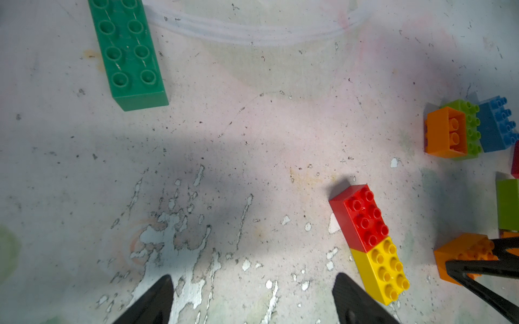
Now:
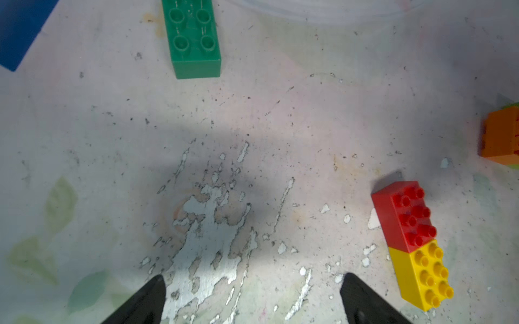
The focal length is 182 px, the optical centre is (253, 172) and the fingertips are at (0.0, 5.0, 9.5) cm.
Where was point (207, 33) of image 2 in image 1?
[147, 68]
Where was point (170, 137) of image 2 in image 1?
[121, 170]
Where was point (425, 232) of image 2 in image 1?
[378, 232]
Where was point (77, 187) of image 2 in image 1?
[21, 233]
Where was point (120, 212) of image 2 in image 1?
[70, 252]
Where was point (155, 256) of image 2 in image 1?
[113, 293]
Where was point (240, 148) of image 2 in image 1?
[196, 172]
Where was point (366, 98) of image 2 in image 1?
[316, 111]
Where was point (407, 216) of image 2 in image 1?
[360, 219]
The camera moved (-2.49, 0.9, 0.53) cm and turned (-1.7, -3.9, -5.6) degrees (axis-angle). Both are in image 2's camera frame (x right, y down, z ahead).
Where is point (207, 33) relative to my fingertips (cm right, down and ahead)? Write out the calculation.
Match in image 1: (147, 68)
Lens distortion: small
Corrected for the turn = (147, 68) rotated by (1.7, 3.9, 5.6) degrees = (172, 55)
Disparity in x = 172 - 207 = -35 px
Pixels from centre = 172 - 253 = -81 px
Depth = (focal length * move right - pixels from centre * move ahead) / disparity = (182 * (-2.49) - (-81) * 0.53) / (-35) = (-453.18 - (-42.93)) / (-35) = -410.25 / (-35) = 11.7 cm
Right of the camera ≈ -3.0 cm
Down from the camera ≈ -8.4 cm
Offset = (right, down, depth) - fingertips = (-3.0, -8.4, 11.7) - (0.0, 5.0, 9.5) = (-3.0, -13.4, 2.2) cm
If I closed now, would that point be between the fingertips? no
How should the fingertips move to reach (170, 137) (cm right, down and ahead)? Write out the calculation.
Match in image 1: (121, 170)
Lens distortion: small
Corrected for the turn = (121, 170) rotated by (1.7, 3.9, 5.6) degrees = (140, 153)
Disparity in x = 140 - 170 = -30 px
Pixels from centre = 140 - 253 = -113 px
Depth = (focal length * move right - pixels from centre * move ahead) / disparity = (182 * (-2.49) - (-113) * 0.53) / (-30) = (-453.18 - (-59.89)) / (-30) = -393.29 / (-30) = 13.1 cm
Right of the camera = (x - centre x) * depth / focal length = (170 - 253) * 13.1 / 182 = -6.0 cm
Down from the camera = (y - centre y) * depth / focal length = (137 - 172) * 13.1 / 182 = -2.5 cm
Offset = (right, down, depth) - fingertips = (-6.0, -2.5, 13.1) - (0.0, 5.0, 9.5) = (-6.0, -7.5, 3.6) cm
If I closed now, would that point be between the fingertips? no
